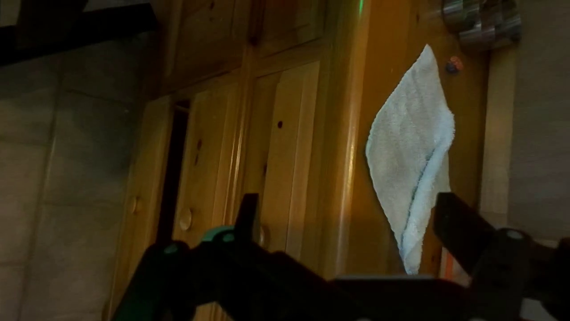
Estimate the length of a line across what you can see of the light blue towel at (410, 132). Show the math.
Physical size ~ 25.1 cm
Edges: (400, 258), (416, 59)
Size in pixels = sqrt((416 - 400)**2 + (258 - 59)**2) = 200 px
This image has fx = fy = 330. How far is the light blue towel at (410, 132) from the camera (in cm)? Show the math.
Distance from the camera = focal length * physical size / size in pixels = 330 * 25.1 / 200 = 41.4 cm
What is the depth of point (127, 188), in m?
0.880
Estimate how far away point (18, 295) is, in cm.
82.8
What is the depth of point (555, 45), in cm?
54.5
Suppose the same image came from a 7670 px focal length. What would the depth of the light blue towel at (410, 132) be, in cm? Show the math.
Distance from the camera = focal length * physical size / size in pixels = 7670 * 25.1 / 200 = 962.6 cm
